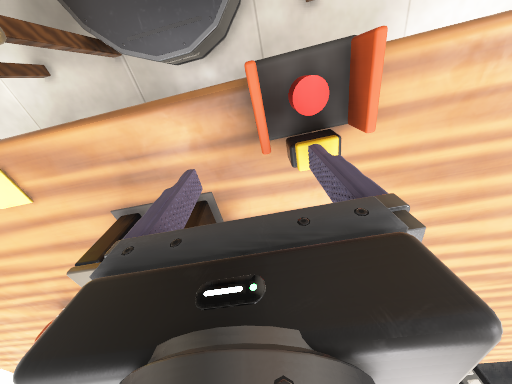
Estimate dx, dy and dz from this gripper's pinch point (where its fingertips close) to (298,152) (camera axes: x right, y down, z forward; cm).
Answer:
(4.8, -1.8, 1.2)

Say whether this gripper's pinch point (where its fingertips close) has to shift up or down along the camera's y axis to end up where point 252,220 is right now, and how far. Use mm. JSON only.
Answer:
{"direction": "down", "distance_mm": 35}

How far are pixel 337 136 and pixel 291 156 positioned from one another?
5.1 cm

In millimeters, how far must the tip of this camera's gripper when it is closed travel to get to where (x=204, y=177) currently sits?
121

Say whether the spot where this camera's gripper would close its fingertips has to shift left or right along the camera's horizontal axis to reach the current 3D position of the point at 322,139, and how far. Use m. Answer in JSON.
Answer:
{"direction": "right", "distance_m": 0.072}

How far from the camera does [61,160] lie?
264 millimetres

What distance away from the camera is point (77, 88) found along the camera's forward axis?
87.8 centimetres

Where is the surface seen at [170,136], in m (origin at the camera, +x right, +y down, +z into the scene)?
(-0.114, -0.074, 0.247)

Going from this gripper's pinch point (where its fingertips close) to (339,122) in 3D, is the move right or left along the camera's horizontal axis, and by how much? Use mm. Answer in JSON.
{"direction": "right", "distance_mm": 105}

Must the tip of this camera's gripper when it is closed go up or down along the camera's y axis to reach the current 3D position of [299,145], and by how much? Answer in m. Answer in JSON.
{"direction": "up", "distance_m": 0.025}

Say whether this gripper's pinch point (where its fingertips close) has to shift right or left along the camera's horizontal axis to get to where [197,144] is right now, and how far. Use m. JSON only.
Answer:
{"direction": "left", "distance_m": 0.076}

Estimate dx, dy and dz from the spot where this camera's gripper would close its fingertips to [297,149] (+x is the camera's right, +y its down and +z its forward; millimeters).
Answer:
(47, -21, 11)

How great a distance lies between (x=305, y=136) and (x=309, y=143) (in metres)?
0.028

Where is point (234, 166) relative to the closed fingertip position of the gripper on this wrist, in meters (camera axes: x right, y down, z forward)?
(-0.028, -0.014, 0.087)

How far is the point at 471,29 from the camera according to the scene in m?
0.193

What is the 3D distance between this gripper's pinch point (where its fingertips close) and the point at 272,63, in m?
0.113

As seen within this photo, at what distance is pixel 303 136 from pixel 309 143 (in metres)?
0.029

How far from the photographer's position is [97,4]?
54.7cm

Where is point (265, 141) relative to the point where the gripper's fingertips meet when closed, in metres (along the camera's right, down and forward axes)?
(0.013, -0.028, 0.005)

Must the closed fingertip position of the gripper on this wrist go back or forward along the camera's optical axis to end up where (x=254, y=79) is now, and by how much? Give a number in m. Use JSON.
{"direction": "back", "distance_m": 0.023}
